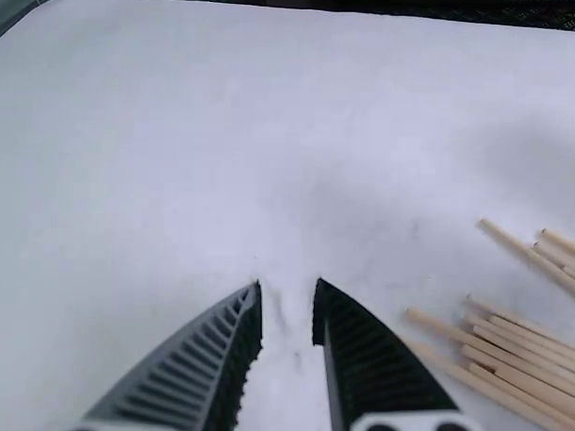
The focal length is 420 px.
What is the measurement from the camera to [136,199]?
0.30 m

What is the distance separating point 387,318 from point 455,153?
138 mm

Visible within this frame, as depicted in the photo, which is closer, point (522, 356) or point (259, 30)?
point (522, 356)

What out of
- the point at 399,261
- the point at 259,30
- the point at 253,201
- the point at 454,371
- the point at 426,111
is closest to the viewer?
the point at 454,371

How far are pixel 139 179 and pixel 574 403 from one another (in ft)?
0.94

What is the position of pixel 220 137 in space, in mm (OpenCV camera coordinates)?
(-53, -61, 333)

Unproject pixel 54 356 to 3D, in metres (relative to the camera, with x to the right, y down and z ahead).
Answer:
(-0.126, 0.077, 0.231)

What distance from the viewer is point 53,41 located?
45.3 cm

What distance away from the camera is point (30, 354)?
234mm

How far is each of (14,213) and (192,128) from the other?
0.463ft

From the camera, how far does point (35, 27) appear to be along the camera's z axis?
0.48 meters

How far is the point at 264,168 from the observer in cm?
30.7

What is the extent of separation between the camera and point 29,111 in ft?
1.23

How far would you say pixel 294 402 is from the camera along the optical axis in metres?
0.21

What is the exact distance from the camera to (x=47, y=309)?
0.25 meters

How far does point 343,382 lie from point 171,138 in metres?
0.28

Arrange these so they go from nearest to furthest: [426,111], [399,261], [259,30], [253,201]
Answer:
[399,261], [253,201], [426,111], [259,30]

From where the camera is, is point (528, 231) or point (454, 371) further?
point (528, 231)

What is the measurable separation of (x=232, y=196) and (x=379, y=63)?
19.1 centimetres

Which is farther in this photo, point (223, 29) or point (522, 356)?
point (223, 29)

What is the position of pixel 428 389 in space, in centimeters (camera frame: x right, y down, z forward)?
(2.8, 3.5, 8.6)

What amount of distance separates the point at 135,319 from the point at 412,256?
16.3 cm

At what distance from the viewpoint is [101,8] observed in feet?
1.63
